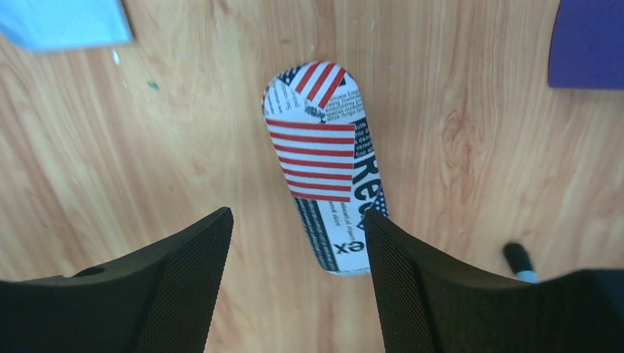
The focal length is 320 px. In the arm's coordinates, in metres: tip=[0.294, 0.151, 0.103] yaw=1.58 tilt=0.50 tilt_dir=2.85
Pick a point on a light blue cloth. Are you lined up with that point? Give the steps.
Light blue cloth: at (44, 25)
Where the gripper would land: (286, 171)
Error right in the picture ≈ -0.133 m
Error up in the picture ≈ 0.085 m
Picture right, in the arm's axes = (cos(yaw), sin(yaw)) = (cos(1.58), sin(1.58)) = (-0.009, 1.000)
Picture up, in the arm's axes = (-sin(yaw), cos(yaw)) = (-1.000, -0.009)
Move = error right × picture right + error up × picture up = -0.133 × (-0.009, 1.000) + 0.085 × (-1.000, -0.009) = (-0.084, -0.134) m
Target = tip + move = (0.294, 0.151) + (-0.084, -0.134) = (0.210, 0.017) m
Length of the move = √((-0.084)² + (-0.134)²) = 0.158 m
Lined up (within 0.02 m)? 0.158 ≥ 0.02, so no
